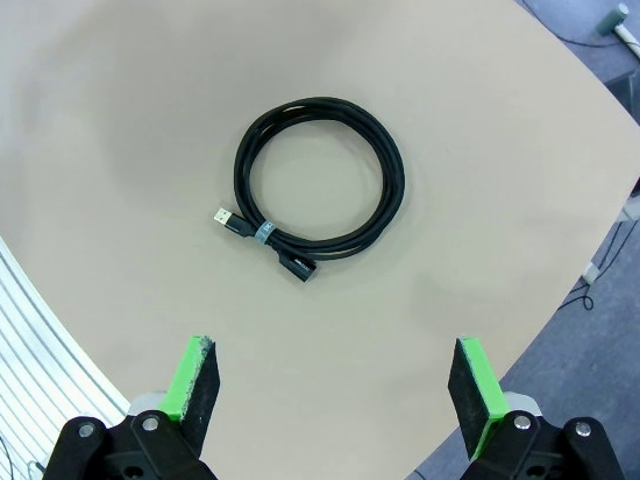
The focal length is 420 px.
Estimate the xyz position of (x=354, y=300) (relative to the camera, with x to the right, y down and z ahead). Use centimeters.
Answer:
(3.1, 5.3, 37.2)

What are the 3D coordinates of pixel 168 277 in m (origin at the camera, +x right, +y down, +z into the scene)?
(-0.142, 0.035, 0.376)

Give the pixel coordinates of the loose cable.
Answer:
(265, 234)

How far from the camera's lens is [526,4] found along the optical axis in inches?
52.40

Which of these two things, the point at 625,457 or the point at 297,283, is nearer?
the point at 297,283

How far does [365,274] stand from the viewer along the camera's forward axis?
1.228 feet

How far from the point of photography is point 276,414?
365 millimetres

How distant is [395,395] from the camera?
1.198ft

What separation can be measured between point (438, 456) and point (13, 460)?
117.7cm

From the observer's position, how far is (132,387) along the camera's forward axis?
1.206 ft

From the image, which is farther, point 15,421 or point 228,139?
point 15,421

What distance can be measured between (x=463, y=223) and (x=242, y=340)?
0.230 metres

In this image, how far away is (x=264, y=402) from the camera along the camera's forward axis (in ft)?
1.200

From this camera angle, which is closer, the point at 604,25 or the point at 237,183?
the point at 237,183

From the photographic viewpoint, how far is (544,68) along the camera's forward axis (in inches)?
15.23

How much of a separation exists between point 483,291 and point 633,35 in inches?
70.83

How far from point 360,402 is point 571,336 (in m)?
1.172

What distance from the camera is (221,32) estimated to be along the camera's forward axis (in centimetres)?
39.5
